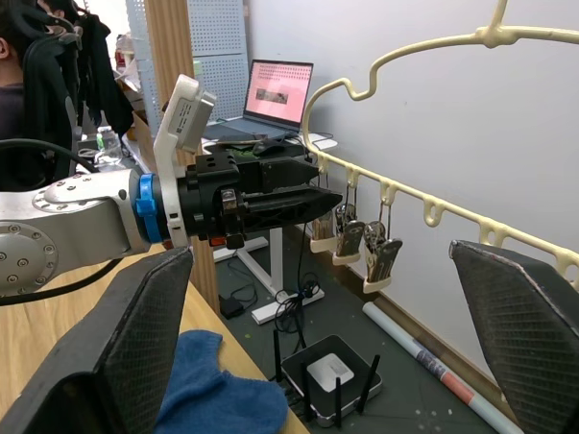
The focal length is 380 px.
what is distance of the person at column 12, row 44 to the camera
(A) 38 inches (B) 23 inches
A
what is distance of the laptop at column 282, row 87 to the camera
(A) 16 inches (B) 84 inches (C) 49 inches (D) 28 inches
C
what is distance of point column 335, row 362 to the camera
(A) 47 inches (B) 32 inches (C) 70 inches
A
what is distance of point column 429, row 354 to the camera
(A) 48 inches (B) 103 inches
A
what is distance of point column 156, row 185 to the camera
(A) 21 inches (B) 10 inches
B
